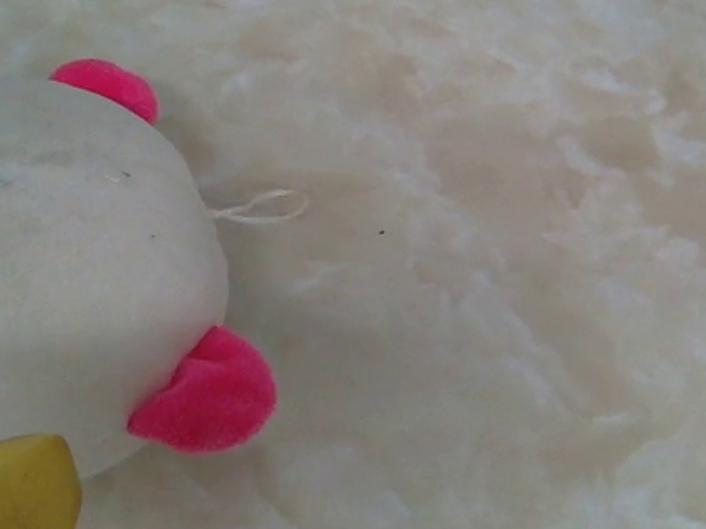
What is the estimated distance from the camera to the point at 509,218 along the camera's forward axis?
0.271 m

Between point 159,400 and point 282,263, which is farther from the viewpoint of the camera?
point 282,263

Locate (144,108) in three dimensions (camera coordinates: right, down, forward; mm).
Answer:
(-73, -55, 236)

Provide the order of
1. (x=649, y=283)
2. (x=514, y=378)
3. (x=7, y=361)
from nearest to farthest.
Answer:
(x=7, y=361)
(x=514, y=378)
(x=649, y=283)

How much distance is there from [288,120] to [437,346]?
4.70 inches

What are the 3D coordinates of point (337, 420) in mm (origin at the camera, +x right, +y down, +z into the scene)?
(-5, 51, 221)

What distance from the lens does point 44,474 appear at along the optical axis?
92 mm

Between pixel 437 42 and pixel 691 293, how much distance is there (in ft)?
0.552

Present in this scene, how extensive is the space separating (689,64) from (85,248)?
317 millimetres

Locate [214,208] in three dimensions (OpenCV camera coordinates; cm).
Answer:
(-5.3, -2.2, 26.0)

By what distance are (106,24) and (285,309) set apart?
6.69 inches

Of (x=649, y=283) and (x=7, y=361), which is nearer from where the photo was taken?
(x=7, y=361)

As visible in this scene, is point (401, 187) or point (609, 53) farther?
point (609, 53)

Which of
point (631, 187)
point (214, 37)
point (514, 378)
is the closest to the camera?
point (514, 378)

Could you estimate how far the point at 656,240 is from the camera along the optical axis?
0.893 feet

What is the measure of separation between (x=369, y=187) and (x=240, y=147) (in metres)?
0.057

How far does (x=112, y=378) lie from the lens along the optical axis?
0.158 metres

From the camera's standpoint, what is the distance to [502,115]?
11.90 inches

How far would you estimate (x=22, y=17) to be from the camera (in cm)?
30.7

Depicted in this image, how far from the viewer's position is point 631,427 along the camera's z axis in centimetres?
22.8

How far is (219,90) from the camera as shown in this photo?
29.4 centimetres

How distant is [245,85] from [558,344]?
175 mm

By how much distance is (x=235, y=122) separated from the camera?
0.934 feet
